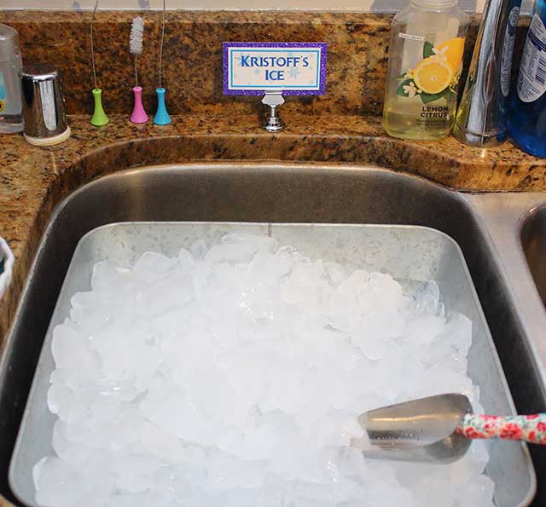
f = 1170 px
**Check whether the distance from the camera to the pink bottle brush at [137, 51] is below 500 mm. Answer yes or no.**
no

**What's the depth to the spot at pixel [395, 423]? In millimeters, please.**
965

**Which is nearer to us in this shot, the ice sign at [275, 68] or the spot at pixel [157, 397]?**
spot at pixel [157, 397]

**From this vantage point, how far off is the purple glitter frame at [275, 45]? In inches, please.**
45.7

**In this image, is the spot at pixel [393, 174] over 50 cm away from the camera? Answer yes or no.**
yes

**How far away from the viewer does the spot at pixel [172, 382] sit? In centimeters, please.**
101.3

